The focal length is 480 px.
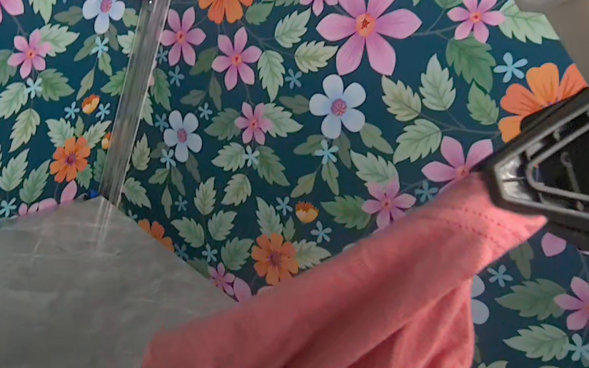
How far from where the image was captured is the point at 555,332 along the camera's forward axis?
0.662 metres

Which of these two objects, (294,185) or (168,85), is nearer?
(294,185)

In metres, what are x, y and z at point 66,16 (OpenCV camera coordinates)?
(-0.352, -0.240, 0.677)

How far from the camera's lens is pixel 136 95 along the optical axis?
0.865 m

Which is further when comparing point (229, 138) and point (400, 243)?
point (229, 138)

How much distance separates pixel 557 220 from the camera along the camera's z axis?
19.6cm

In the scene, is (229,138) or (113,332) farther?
(229,138)

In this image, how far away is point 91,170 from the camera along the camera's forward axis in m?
0.885

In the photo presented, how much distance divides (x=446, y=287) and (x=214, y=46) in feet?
2.282

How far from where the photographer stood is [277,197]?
0.799 metres

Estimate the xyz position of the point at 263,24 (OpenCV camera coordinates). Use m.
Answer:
(-0.053, -0.237, 0.743)

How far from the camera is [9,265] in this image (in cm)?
65.8

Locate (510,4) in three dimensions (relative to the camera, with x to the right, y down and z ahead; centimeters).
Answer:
(25.1, -20.2, 59.6)

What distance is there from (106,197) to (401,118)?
1.965 ft

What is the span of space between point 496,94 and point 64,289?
2.067ft

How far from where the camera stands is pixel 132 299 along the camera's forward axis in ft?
2.308

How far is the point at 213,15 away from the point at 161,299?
441 mm

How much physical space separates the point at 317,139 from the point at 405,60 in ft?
0.556

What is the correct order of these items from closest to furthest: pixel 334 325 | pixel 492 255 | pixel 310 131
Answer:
pixel 334 325 → pixel 492 255 → pixel 310 131

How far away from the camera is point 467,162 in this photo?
0.660m

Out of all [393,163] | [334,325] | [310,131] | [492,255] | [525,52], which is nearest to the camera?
[334,325]

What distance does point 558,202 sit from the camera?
0.196 metres

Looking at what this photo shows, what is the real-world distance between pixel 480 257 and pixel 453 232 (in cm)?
1.2
